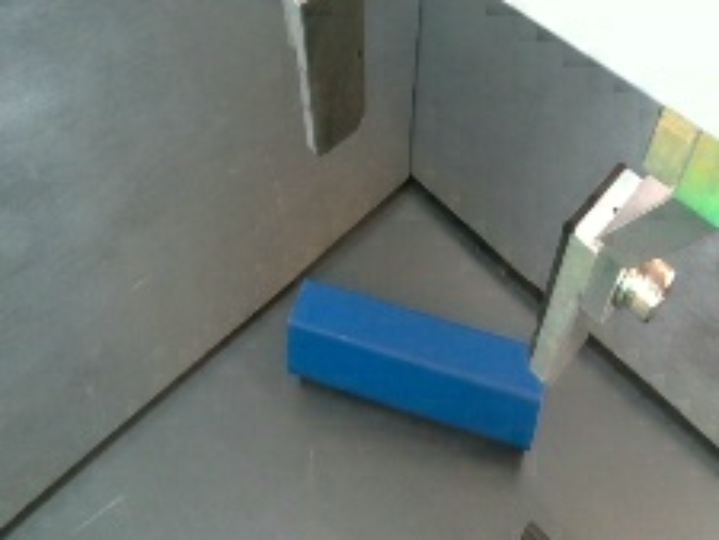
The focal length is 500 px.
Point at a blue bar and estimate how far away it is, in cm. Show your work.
Position in the image: (448, 372)
Edges: (288, 325), (542, 401)
Apparent span = √((542 − 288)² + (401 − 325)²) = 265 px
Actual span ≈ 14.9 cm
Distance = focal length × actual span ÷ apparent span = 500 × 14.9 ÷ 265 = 28.1 cm
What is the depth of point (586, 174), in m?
0.34
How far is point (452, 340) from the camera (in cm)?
29.1
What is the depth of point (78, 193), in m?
0.29
